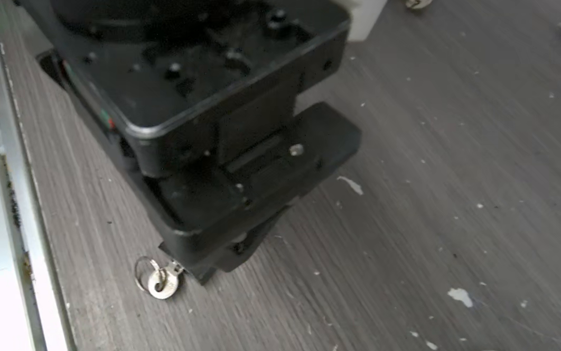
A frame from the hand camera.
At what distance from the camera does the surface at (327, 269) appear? 7.7 in.
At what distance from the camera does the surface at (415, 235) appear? 8.2 in.
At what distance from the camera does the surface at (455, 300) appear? 7.6 in.
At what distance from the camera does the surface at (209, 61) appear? 3.4 in.
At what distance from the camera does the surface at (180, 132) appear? 3.0 in.
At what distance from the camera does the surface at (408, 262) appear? 7.9 in.
